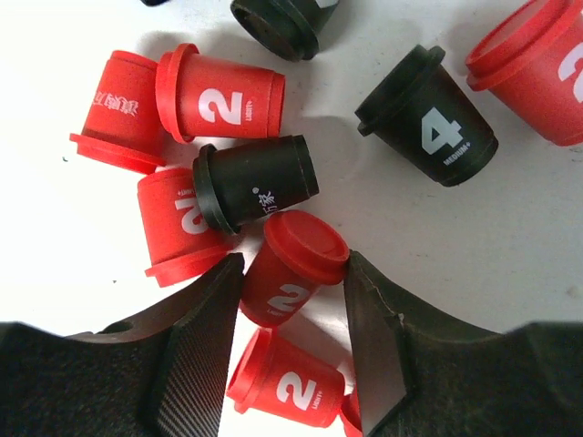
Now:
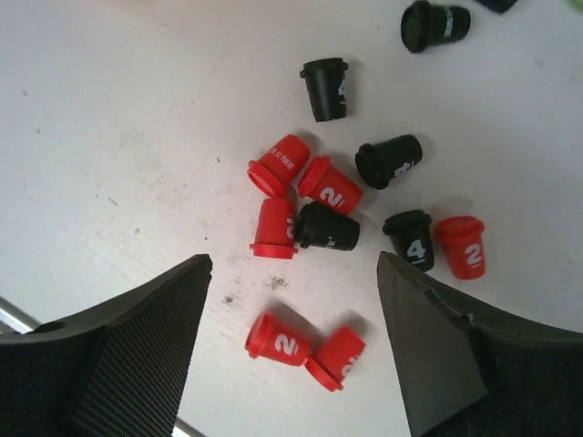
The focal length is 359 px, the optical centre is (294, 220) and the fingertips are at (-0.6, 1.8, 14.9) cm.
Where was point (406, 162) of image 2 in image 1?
out of view
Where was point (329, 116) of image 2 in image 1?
out of view
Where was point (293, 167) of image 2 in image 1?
[139, 107]
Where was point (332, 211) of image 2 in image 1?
[241, 141]
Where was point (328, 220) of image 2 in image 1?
[240, 161]
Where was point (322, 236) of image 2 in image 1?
[241, 194]
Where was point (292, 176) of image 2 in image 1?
[150, 122]
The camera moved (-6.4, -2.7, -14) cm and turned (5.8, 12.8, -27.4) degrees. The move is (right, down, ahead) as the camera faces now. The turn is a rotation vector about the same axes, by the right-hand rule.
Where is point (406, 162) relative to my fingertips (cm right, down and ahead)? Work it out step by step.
In image 1: out of view, so can't triangulate
Estimated depth ≈ 26.2 cm
Right of the camera = (x - centre x) × depth / focal length = (406 - 294) × 26.2 / 359 = 8.2 cm
Down from the camera = (y - centre y) × depth / focal length = (162 - 220) × 26.2 / 359 = -4.2 cm
Offset = (right, down, depth) - fingertips = (8.2, -4.2, 26.2) - (-0.6, 1.8, 14.9) = (8.8, -6.0, 11.3) cm
Between the fingers? no
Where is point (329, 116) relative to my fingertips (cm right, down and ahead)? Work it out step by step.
In image 1: out of view, so can't triangulate
Estimated depth ≈ 26.4 cm
Right of the camera = (x - centre x) × depth / focal length = (329 - 294) × 26.4 / 359 = 2.6 cm
Down from the camera = (y - centre y) × depth / focal length = (116 - 220) × 26.4 / 359 = -7.6 cm
Offset = (right, down, depth) - fingertips = (2.6, -7.6, 26.4) - (-0.6, 1.8, 14.9) = (3.2, -9.4, 11.5) cm
Between the fingers? no
